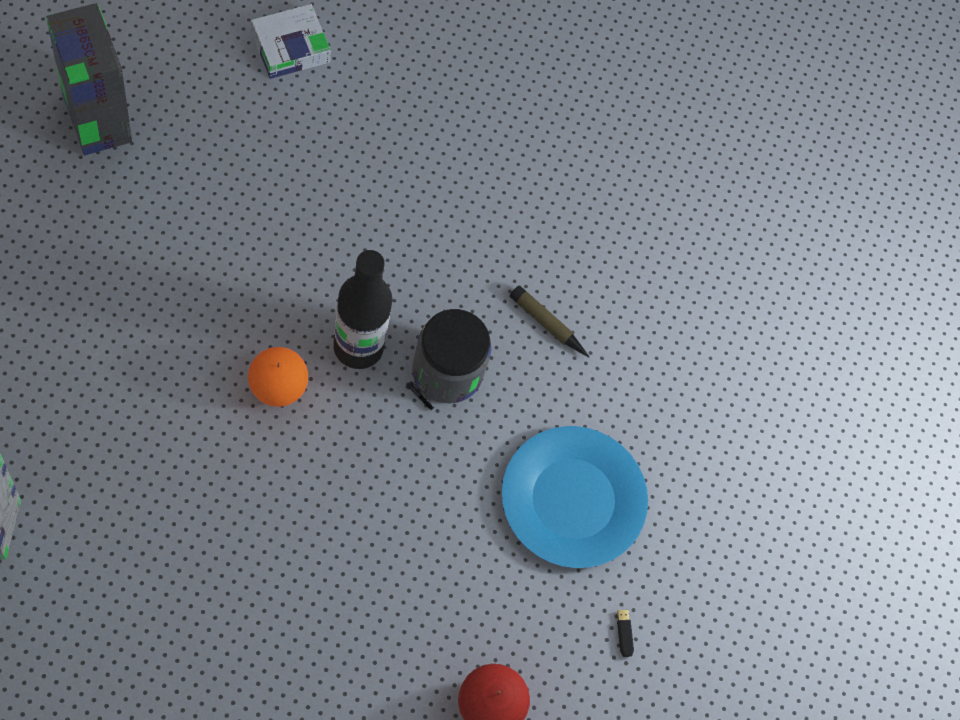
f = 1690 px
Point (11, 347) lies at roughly 6 ft from the camera.
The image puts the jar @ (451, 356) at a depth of 6 ft.
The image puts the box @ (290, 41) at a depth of 7 ft.
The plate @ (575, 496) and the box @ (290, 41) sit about 2 ft from each other.
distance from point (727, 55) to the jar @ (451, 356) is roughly 2 ft
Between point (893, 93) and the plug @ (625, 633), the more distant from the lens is point (893, 93).
